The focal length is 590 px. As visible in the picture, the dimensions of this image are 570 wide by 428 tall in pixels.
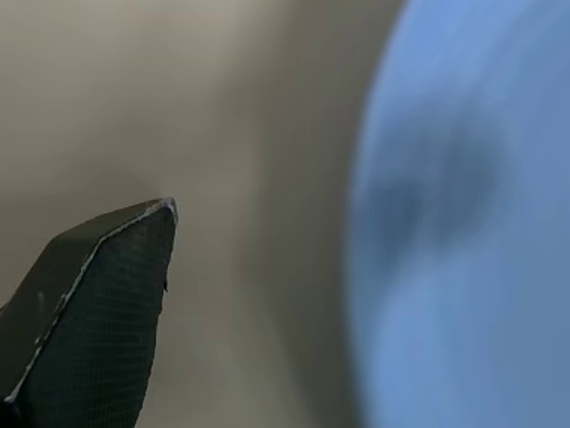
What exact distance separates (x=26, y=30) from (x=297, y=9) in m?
0.045

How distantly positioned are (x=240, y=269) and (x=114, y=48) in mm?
43

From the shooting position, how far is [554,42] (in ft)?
0.376

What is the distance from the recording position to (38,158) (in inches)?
3.83

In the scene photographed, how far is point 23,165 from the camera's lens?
97mm

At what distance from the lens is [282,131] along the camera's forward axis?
10.4 centimetres

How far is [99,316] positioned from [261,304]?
0.034m

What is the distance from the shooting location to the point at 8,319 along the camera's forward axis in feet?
0.223

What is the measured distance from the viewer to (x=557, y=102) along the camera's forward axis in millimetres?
115

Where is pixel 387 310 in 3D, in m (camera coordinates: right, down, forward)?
(0.019, 0.018, 0.109)

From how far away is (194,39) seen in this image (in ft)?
0.332

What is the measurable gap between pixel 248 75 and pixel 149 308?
42 mm

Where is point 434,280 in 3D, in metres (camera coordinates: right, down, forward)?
(0.028, 0.012, 0.111)

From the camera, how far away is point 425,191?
0.110 metres

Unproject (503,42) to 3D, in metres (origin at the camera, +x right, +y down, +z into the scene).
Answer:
(0.043, -0.034, 0.112)

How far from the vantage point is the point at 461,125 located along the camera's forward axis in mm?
111

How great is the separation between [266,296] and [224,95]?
1.39 inches
